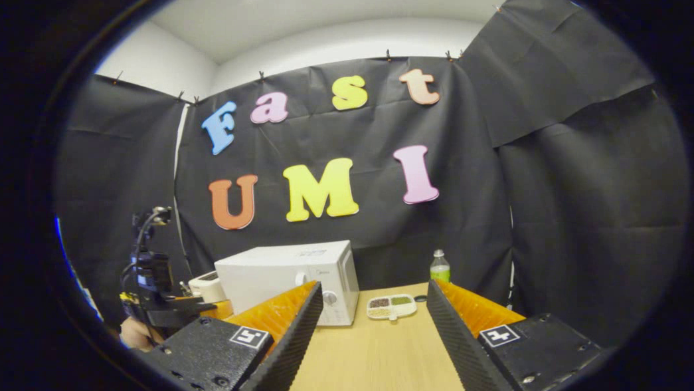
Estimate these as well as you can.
What's the range from the camera to the point at 328,332? Tell me briefly. 19.1 inches.
What's the range from the camera to the dish at 392,306? Tell me briefly. 23.4 inches.
What's the range from the camera to the point at 245,159? Tell me briefly. 39.2 inches.
What's the range from the camera to the point at 207,247? Tell me briefly. 37.9 inches.
